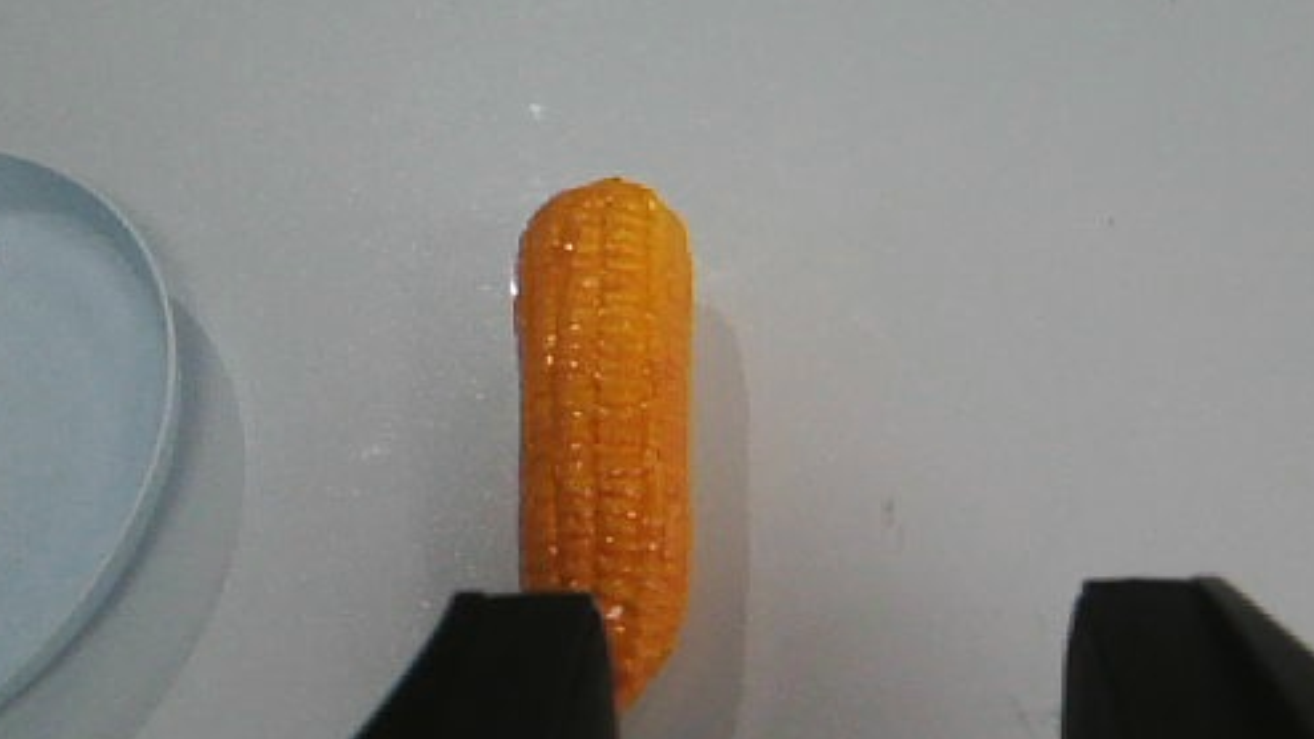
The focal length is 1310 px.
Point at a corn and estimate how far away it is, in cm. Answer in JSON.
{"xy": [607, 264], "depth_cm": 31.8}
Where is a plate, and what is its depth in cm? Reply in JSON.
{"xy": [67, 312], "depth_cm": 37.3}
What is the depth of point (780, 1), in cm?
41.1
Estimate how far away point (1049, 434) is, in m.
0.340
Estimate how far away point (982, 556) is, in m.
0.326
